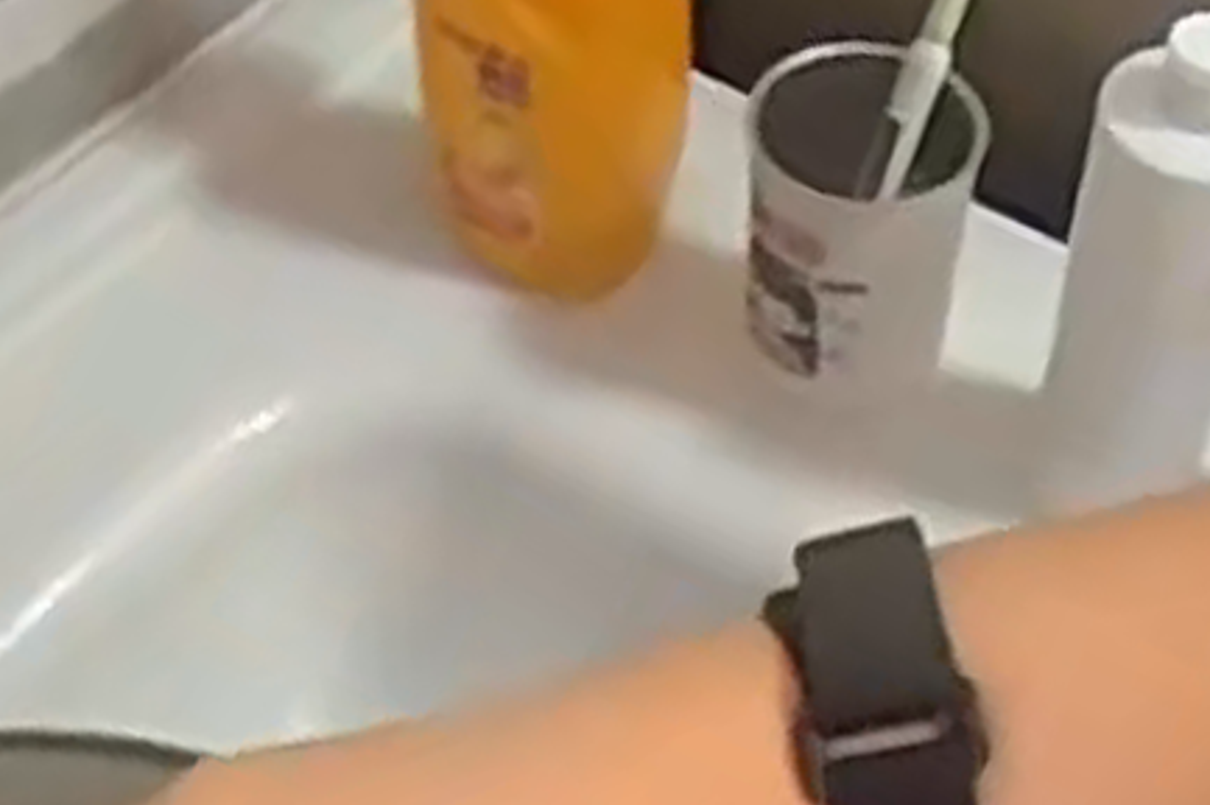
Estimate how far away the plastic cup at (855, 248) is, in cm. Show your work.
Opposite edges: (864, 41), (859, 406)
Actual size ≈ 12.5 cm
Apparent size = √((864 − 859)² + (406 − 41)²) = 365 px
Focal length ≈ 2190 px
Depth = focal length × actual size / apparent size = 2190 × 12.5 / 365 = 75.0 cm
